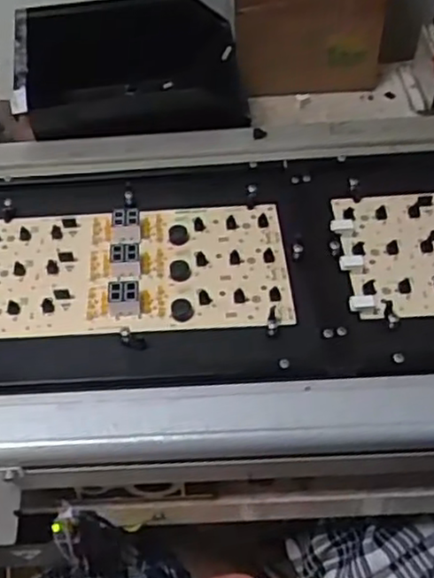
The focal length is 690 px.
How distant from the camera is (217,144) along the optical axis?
658 mm

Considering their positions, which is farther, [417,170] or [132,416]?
[417,170]

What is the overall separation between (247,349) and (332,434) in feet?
0.283

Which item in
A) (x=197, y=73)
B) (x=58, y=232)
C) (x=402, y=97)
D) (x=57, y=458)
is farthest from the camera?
(x=402, y=97)

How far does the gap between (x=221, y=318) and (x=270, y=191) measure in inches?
5.63

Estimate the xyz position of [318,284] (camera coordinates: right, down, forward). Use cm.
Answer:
(8.1, -0.4, 56.0)

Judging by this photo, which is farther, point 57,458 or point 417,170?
point 417,170

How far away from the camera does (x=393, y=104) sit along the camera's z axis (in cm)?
88.8

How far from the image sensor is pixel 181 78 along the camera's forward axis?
0.812 m

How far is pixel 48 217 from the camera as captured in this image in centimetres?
60.7

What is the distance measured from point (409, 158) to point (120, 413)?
1.199ft

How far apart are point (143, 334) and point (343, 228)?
0.195 meters

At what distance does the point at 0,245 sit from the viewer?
588 mm

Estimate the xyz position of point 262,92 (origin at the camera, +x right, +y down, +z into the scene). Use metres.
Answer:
(0.057, -0.251, 0.875)

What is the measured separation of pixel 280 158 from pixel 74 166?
0.196 meters

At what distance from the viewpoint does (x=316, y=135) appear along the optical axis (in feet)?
2.181

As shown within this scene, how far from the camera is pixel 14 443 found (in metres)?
0.462

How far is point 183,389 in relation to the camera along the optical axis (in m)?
0.492

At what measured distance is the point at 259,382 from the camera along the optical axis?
49.9 centimetres

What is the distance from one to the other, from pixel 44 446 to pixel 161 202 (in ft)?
0.827

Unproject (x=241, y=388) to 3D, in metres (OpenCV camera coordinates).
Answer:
(0.017, 0.070, 0.495)

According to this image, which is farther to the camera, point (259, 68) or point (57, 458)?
point (259, 68)

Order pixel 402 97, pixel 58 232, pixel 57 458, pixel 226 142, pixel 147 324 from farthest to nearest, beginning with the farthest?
pixel 402 97 → pixel 226 142 → pixel 58 232 → pixel 147 324 → pixel 57 458
